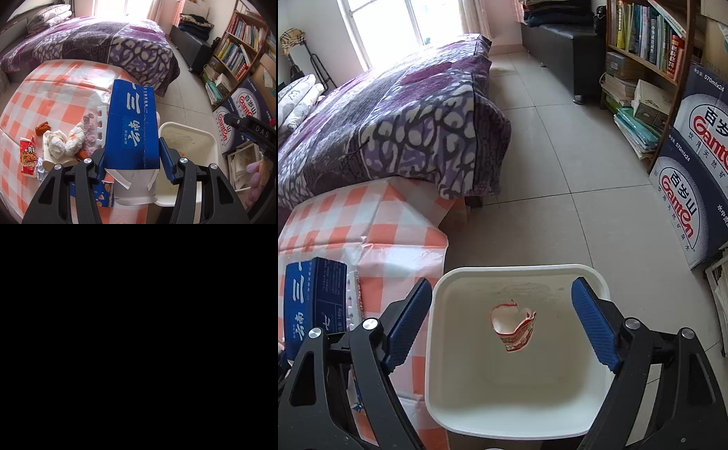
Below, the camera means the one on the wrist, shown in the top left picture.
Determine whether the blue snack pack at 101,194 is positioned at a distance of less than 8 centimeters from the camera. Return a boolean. false
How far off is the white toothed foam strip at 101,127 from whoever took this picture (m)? 0.227
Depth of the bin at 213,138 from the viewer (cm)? 28.3
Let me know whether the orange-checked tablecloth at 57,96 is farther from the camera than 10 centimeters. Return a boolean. true
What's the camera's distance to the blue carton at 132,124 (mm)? 107
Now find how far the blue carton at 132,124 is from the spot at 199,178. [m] 0.082
